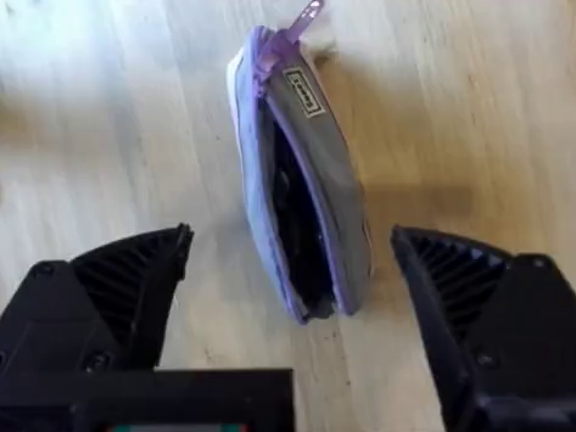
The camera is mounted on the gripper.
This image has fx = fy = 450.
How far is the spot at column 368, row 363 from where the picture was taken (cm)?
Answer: Maybe 39.5 centimeters.
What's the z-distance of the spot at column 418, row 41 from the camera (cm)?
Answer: Roughly 36.9 centimeters from the viewpoint.
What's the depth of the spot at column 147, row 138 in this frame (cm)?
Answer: Depth: 38.9 centimeters.
